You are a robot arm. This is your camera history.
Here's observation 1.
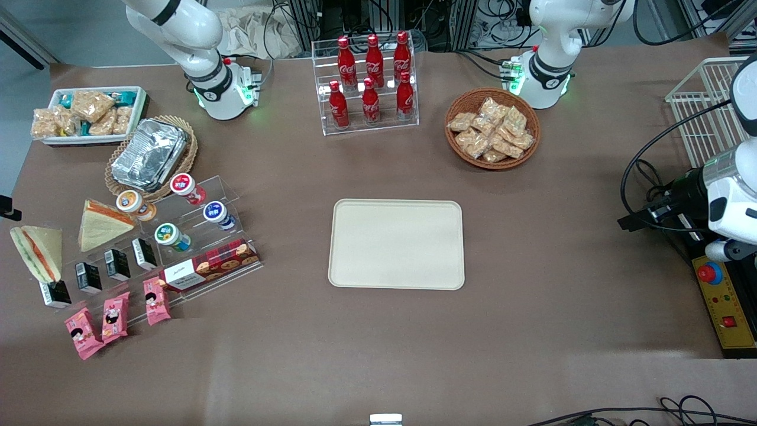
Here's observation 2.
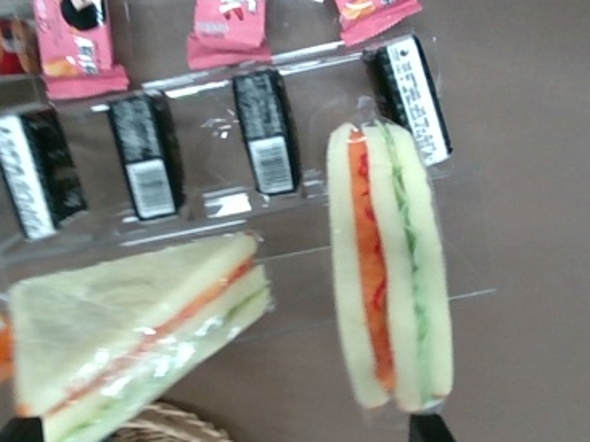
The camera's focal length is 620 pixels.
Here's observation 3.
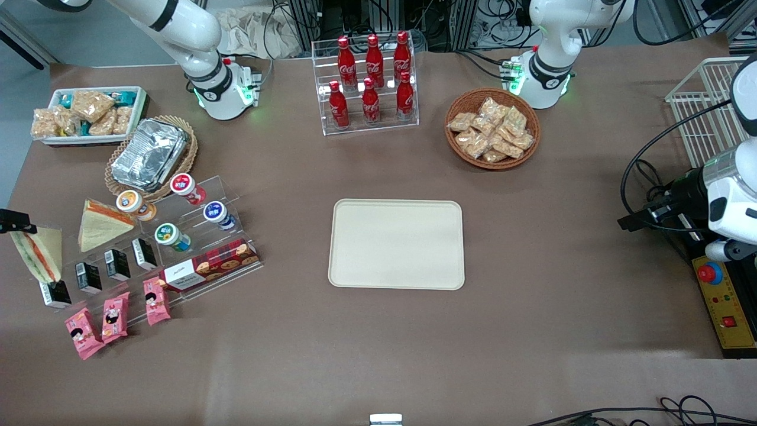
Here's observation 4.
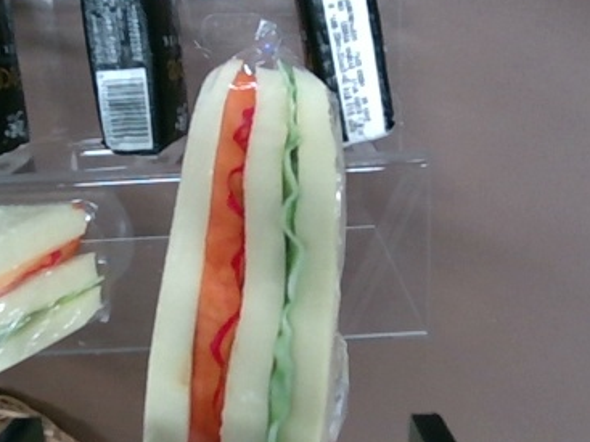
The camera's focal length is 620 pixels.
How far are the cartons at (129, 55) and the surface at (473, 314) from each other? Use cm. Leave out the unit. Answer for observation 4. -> 28.9
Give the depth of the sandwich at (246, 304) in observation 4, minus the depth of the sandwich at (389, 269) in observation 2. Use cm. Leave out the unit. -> -11.6
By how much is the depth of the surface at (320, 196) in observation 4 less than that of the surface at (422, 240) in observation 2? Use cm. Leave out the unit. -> 10.7
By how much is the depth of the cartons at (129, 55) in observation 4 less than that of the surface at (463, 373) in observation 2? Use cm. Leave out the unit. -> 31.1
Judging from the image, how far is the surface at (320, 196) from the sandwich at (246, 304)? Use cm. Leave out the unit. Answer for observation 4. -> 4.2
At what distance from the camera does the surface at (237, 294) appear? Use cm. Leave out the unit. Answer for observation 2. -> 34.5
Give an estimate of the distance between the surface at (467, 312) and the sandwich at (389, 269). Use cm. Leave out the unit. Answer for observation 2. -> 26.1
